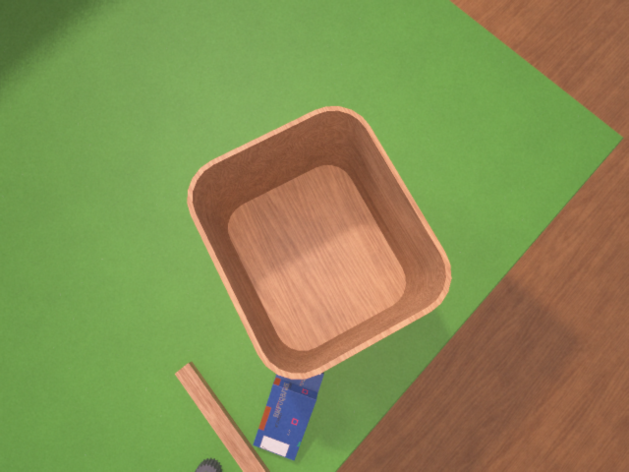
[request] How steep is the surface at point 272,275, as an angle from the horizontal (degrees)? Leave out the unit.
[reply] 0
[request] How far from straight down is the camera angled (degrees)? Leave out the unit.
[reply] 10
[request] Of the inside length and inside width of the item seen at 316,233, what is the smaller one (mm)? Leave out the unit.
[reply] 176
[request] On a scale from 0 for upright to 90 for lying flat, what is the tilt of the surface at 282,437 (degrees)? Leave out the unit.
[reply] 68
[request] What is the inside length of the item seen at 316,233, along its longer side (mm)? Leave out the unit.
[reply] 204
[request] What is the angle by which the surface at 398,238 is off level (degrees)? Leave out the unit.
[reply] 90
